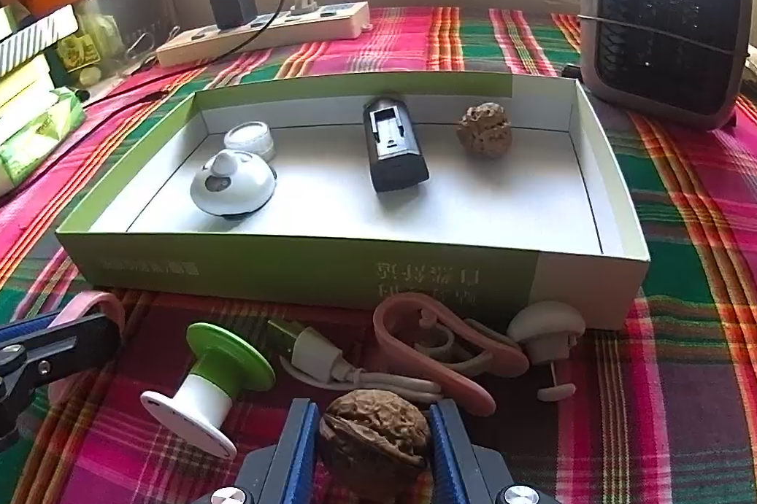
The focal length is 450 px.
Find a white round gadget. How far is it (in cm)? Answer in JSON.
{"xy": [235, 184], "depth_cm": 20.5}
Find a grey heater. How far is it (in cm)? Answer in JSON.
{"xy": [665, 16], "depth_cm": 18.7}
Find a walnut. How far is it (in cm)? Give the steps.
Location: (373, 437)
Endpoints: (325, 411), (421, 472)
Apparent span = sqrt((421 - 325)^2 + (472 - 411)^2) = 114 px
Real span: about 2.9 cm
Distance from the camera = focal length * real span / apparent span = 450 * 2.9 / 114 = 11.4 cm
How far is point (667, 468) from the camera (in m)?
0.111
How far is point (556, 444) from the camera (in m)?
0.124
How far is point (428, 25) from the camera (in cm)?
41.3
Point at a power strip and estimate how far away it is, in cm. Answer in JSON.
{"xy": [336, 22], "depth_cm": 39.2}
